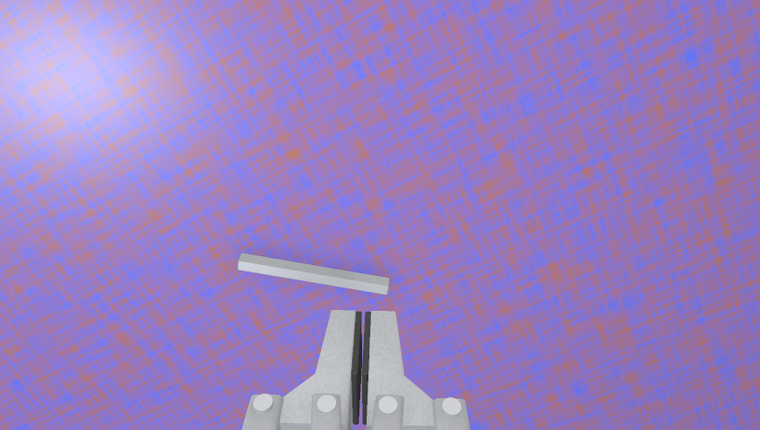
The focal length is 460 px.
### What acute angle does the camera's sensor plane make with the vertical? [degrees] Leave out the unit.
70

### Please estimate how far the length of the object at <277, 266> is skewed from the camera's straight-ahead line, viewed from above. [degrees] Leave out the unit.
81

